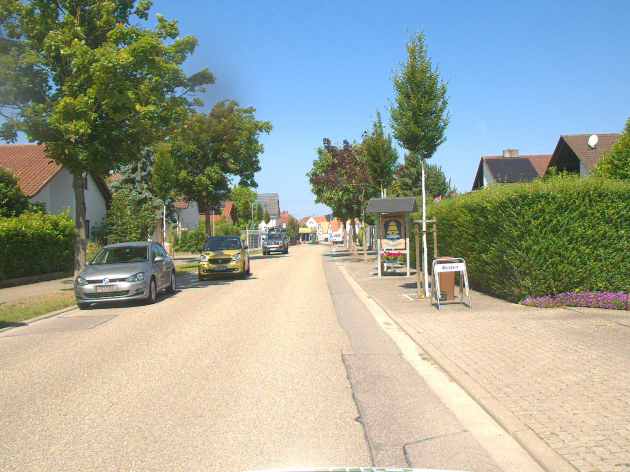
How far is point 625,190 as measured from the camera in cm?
1272

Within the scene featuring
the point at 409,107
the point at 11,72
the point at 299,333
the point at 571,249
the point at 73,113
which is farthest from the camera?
the point at 11,72

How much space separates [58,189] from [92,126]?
2140 cm

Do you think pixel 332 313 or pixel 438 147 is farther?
pixel 438 147

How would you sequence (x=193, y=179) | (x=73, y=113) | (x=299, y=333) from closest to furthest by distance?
(x=299, y=333)
(x=73, y=113)
(x=193, y=179)

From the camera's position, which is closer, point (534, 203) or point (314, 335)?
point (314, 335)

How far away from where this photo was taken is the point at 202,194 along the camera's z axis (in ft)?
136

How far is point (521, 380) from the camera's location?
6552 mm

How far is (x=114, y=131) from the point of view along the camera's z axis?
18216mm

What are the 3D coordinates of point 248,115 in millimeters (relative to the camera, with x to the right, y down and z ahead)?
(-4156, -7185, 39876)

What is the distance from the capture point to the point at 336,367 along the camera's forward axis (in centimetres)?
737

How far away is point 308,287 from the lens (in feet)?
61.0

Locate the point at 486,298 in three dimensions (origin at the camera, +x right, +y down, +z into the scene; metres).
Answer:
(3.81, 1.32, 14.07)

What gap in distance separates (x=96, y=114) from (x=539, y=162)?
56.9 meters

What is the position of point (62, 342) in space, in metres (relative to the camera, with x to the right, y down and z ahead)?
(-3.89, 1.57, 9.90)

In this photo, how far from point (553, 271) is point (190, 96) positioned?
443 inches

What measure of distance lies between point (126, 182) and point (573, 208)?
38.0 metres

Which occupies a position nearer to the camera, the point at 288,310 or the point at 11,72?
the point at 288,310

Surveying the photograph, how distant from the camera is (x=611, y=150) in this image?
15075mm

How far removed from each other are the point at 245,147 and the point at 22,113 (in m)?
23.4

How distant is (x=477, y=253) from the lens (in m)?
15.8

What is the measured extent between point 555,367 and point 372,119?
1879 centimetres

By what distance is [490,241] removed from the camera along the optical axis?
1476 centimetres
